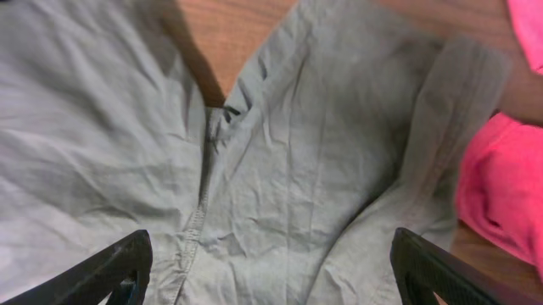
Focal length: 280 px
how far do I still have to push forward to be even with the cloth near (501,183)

5.3 in

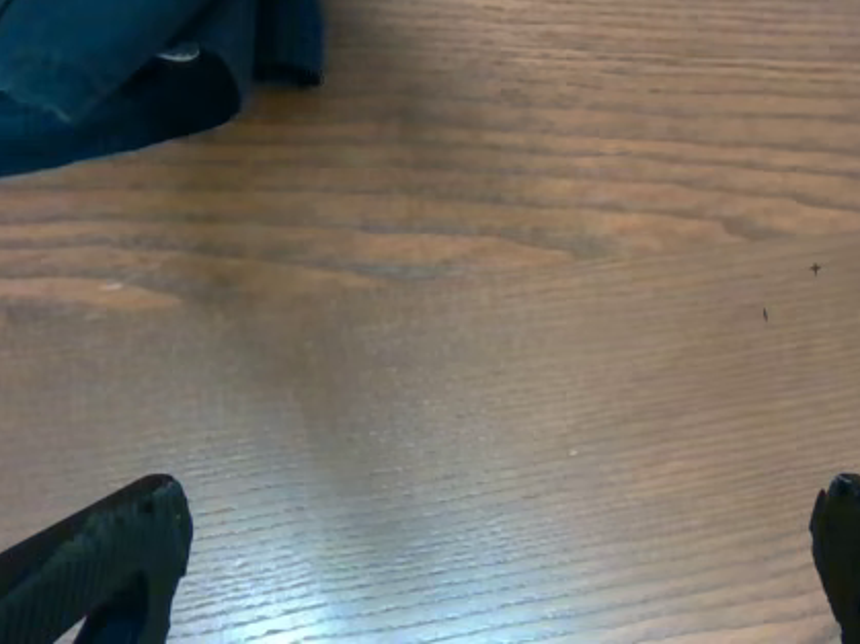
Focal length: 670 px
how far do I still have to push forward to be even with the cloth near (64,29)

4.7 in

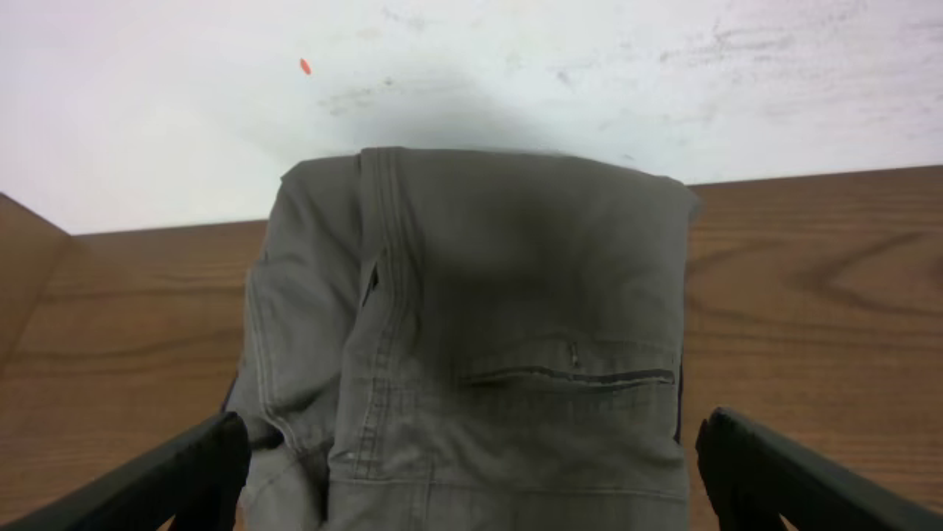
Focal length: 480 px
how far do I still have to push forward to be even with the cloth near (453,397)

5.8 in

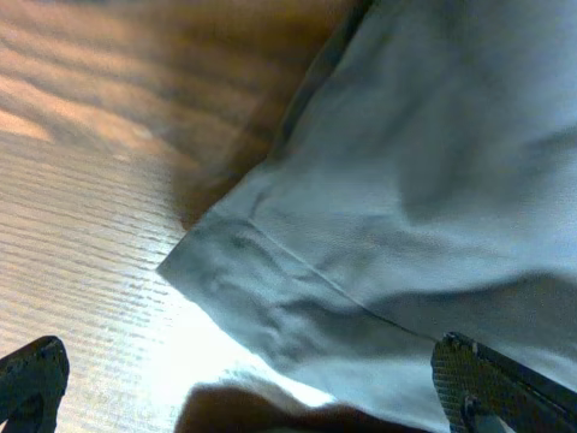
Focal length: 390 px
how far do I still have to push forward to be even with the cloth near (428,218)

2.2 in

